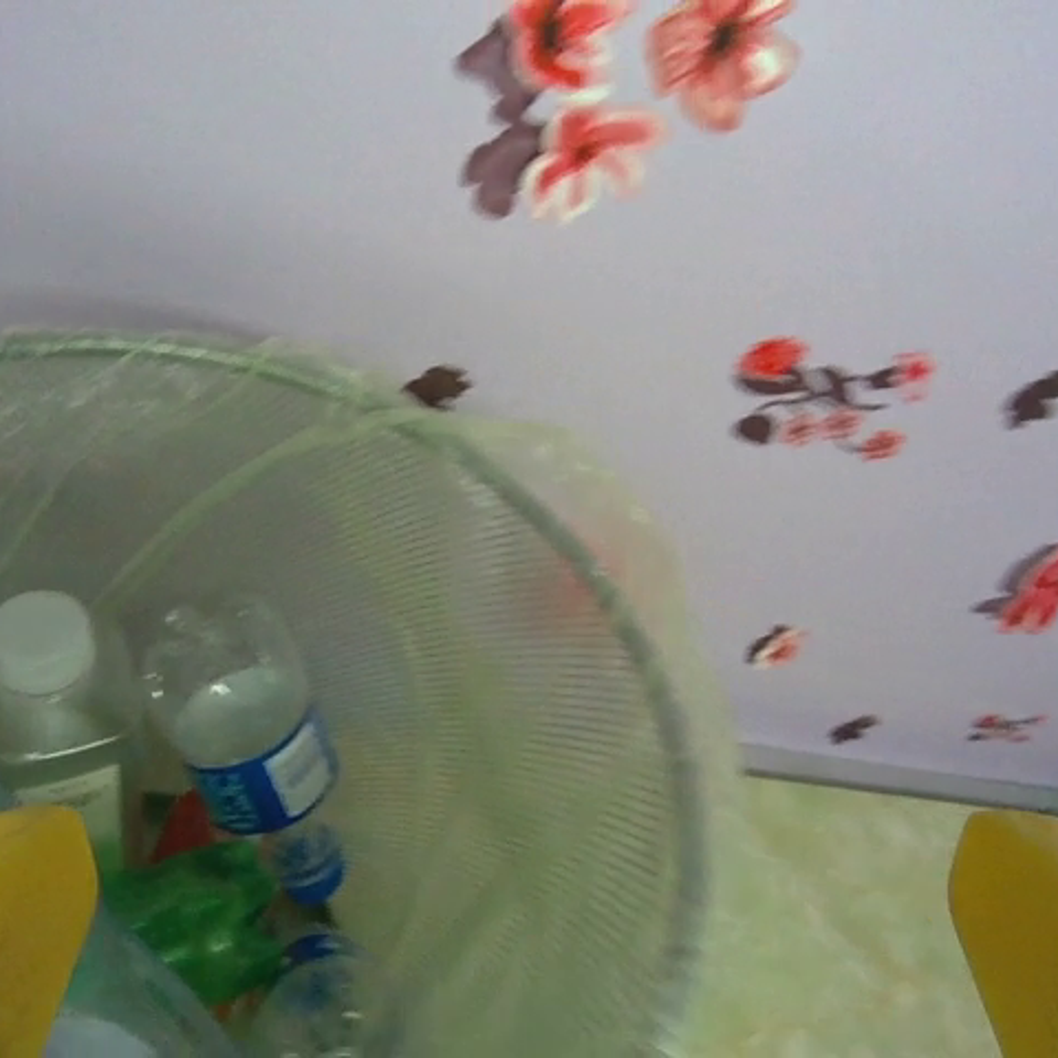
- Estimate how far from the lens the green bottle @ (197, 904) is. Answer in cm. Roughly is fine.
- Depth: 33 cm.
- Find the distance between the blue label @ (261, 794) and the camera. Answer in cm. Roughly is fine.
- 34 cm, roughly.
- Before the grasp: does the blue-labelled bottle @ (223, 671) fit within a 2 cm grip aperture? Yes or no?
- No
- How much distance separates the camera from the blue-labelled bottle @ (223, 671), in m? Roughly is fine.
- The depth is 0.34 m.
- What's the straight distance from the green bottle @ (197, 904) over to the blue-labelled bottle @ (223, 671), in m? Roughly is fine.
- approx 0.09 m
